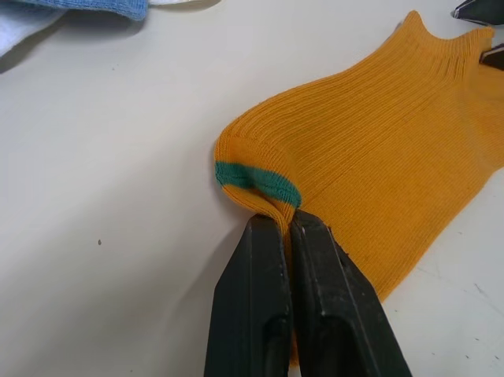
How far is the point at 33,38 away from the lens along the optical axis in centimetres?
12.0

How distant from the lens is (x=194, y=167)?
0.355ft

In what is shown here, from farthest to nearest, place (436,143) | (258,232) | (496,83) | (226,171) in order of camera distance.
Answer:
(496,83), (436,143), (226,171), (258,232)

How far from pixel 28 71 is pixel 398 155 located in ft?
0.482

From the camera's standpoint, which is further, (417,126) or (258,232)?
(417,126)

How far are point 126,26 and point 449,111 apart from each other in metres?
0.156

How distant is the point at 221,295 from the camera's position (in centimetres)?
6.3

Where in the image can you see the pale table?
(103,157)

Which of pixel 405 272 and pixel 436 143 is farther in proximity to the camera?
pixel 436 143

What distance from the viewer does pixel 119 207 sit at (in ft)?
0.321

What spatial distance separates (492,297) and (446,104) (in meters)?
0.091

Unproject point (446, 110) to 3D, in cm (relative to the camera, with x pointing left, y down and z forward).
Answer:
(-9.5, -3.8, 14.9)

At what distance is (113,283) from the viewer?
87 mm

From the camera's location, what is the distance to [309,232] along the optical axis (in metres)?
0.077

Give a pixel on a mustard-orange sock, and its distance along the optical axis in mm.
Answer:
[378,150], 126 mm

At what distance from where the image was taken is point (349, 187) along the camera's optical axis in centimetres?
11.3

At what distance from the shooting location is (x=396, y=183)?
0.394 ft

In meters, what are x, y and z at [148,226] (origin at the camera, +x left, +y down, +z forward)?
(0.032, 0.012, 0.097)

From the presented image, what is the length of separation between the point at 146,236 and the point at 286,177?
47mm
